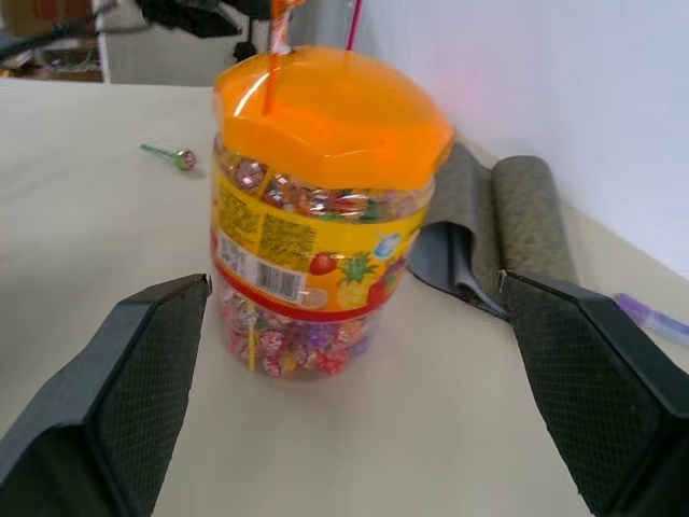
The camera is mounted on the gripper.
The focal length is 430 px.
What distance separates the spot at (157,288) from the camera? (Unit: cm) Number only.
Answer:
8.6
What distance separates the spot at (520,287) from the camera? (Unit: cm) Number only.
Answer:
9.4
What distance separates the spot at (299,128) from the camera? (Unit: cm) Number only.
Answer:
21.0
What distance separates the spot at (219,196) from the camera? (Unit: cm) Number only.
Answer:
24.9
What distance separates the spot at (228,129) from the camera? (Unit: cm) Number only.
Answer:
22.3
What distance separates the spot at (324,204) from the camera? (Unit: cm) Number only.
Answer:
22.6
